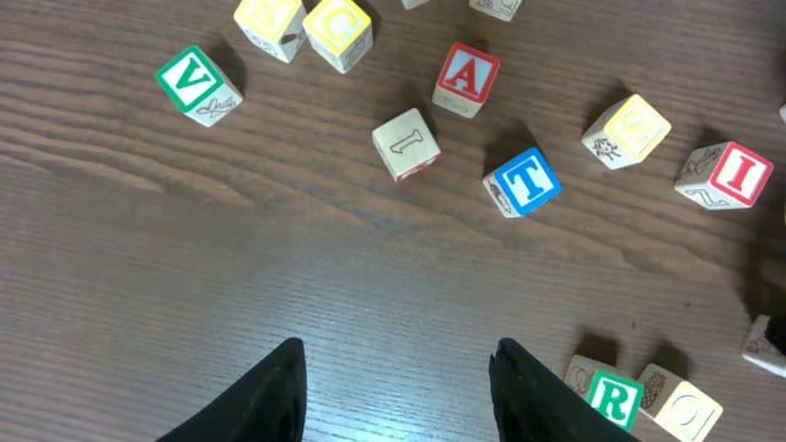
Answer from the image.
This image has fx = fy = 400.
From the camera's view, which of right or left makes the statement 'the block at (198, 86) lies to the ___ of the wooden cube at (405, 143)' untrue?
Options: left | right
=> right
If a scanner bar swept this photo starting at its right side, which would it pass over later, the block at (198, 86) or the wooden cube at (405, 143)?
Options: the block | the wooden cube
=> the block
